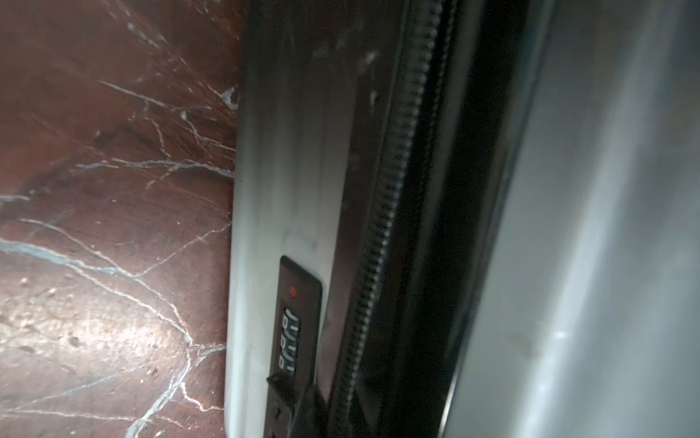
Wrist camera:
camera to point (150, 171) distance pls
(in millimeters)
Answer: Depth: 131 millimeters.
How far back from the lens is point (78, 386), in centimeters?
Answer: 12.8 centimeters.
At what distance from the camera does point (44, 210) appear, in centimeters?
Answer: About 10.9 centimeters from the camera.
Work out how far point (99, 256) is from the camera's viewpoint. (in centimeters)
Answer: 12.4 centimeters from the camera.
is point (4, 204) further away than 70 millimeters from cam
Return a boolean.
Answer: True
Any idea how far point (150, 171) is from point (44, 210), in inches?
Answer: I get 1.6 inches.
